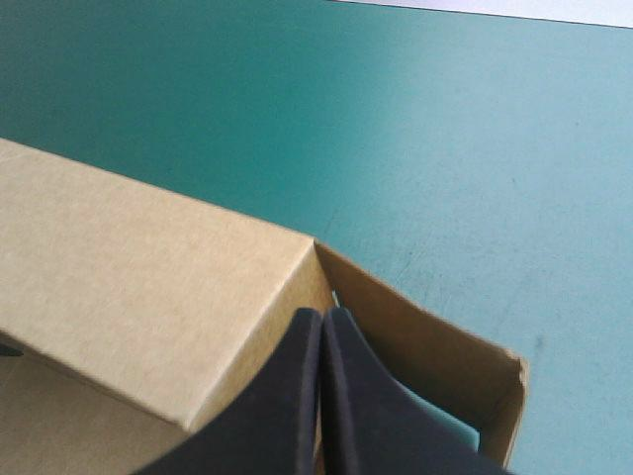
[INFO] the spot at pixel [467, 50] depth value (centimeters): 53.1
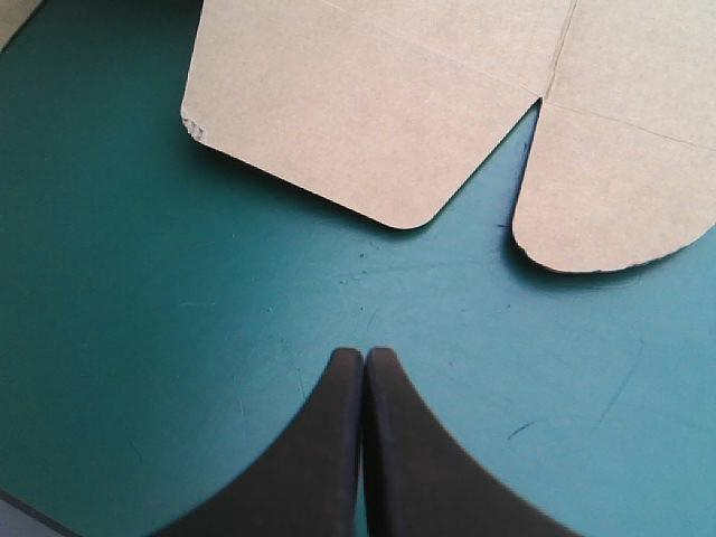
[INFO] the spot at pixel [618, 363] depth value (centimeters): 22.9
